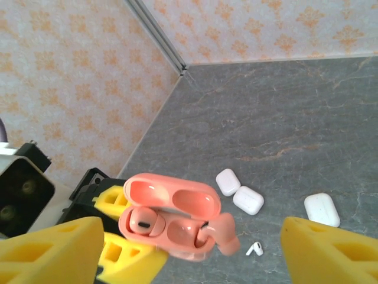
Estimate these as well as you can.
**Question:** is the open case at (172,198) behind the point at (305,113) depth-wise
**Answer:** nope

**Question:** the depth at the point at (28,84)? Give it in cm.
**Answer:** 59.1

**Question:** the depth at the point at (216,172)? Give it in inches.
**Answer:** 21.8

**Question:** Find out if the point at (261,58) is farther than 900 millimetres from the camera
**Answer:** nope

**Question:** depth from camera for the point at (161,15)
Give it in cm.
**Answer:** 76.5

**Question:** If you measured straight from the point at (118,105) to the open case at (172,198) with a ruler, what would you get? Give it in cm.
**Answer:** 71.0

